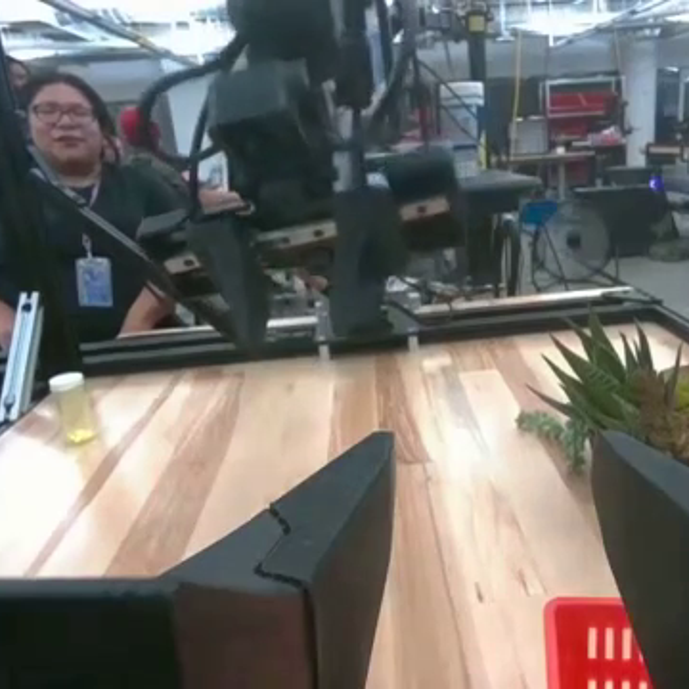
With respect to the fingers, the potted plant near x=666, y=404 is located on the right.
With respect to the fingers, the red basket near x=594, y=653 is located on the right.
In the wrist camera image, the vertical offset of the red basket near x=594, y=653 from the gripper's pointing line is 16 cm down.
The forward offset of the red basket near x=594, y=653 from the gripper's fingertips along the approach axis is 10 cm.
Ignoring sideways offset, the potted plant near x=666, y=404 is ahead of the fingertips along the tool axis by 24 cm.
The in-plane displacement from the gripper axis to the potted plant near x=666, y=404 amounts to 13 cm right and 11 cm down.
